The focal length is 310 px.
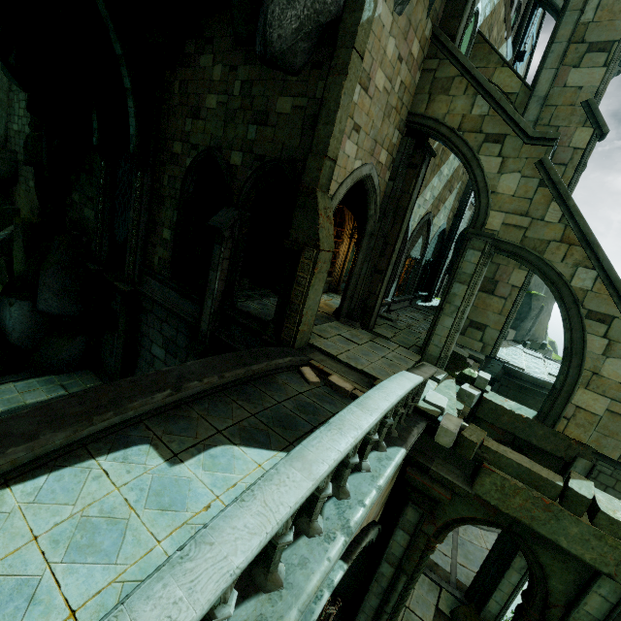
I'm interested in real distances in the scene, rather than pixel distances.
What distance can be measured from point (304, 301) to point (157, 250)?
7.77 meters

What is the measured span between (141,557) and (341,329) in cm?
932

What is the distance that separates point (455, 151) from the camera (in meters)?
10.1

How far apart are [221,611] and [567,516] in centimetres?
693

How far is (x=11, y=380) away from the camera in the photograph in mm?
14508

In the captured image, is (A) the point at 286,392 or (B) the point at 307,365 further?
(B) the point at 307,365

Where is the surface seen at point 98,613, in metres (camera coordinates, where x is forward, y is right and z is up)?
(2.74, -1.87, -2.68)

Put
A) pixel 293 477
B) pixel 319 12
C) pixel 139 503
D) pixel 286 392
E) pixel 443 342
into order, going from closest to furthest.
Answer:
pixel 293 477 < pixel 139 503 < pixel 286 392 < pixel 319 12 < pixel 443 342

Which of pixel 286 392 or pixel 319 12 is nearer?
pixel 286 392

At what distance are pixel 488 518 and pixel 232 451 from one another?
6092 millimetres

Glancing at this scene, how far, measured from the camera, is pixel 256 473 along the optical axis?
4.45 meters

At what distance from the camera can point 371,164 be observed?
9.84m

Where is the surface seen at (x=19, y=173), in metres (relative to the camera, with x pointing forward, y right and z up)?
(20.41, -19.10, 9.02)

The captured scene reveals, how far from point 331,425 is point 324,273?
6.13 m

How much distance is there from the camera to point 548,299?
802 inches

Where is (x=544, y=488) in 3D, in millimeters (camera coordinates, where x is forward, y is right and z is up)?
(6184, 4667, -3546)

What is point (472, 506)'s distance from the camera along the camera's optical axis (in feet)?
23.1

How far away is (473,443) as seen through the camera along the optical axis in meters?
6.62

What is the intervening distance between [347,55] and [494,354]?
12538 mm

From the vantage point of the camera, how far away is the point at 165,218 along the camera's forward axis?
12.4 metres

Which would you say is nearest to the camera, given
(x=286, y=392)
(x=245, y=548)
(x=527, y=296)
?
(x=245, y=548)

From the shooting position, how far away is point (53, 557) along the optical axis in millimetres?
3049
